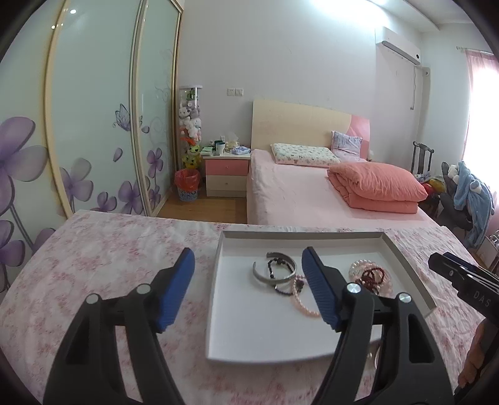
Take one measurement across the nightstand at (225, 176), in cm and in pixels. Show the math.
True size ≈ 45.8 cm
Endpoints: (225, 196), (226, 152)
Size in pixels = √((226 - 225)² + (196 - 152)²) = 44 px
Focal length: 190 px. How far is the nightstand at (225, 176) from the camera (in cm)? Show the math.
Depth = focal length × true size / size in pixels = 190 × 45.8 / 44 = 197.8 cm
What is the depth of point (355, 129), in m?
1.929
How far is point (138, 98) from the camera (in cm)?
110.5
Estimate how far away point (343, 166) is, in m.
1.266
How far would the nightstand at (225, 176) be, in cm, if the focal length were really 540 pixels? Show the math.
Depth = focal length × true size / size in pixels = 540 × 45.8 / 44 = 562.1 cm
